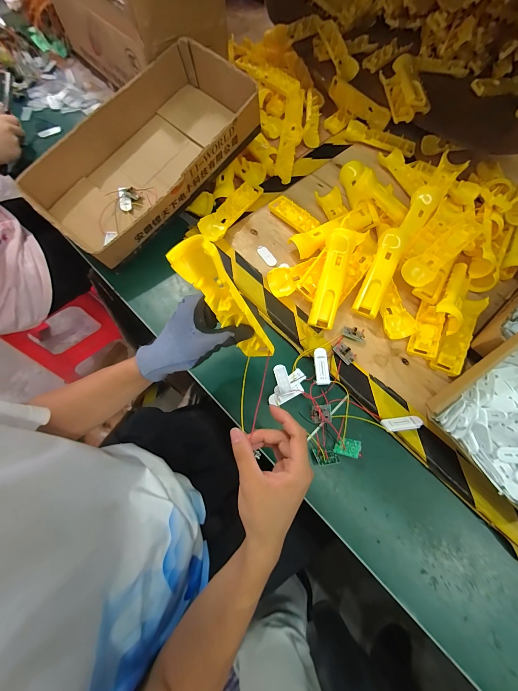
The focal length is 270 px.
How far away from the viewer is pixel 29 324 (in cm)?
76.1

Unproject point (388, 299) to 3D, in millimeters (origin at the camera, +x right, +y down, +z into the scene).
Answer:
(226, -80, 481)

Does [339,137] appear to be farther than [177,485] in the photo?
Yes

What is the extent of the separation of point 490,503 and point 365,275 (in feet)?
1.239

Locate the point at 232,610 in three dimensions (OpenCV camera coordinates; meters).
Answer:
(-0.028, 0.281, 0.289)

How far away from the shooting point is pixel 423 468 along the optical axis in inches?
15.57

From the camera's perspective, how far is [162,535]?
0.388 metres

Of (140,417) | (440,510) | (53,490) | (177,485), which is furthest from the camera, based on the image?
(140,417)

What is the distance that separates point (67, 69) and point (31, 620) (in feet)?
3.732

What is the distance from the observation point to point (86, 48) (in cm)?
67.3

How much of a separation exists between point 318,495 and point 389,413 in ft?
0.522

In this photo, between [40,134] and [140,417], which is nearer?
[140,417]

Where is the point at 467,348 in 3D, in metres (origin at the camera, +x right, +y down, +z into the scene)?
(0.338, 0.004, 0.445)

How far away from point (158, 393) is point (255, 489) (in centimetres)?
96.4

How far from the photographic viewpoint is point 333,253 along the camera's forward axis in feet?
1.465

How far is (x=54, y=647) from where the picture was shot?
21.8cm

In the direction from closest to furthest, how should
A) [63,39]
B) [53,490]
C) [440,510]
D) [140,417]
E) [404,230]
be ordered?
[53,490]
[440,510]
[404,230]
[140,417]
[63,39]

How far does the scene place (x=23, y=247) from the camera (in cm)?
73.6

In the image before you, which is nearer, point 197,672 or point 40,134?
point 197,672

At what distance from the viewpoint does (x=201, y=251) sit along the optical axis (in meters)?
0.276

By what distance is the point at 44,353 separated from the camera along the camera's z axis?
959mm

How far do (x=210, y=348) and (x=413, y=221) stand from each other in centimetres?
45.6

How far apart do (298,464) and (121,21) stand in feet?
2.642
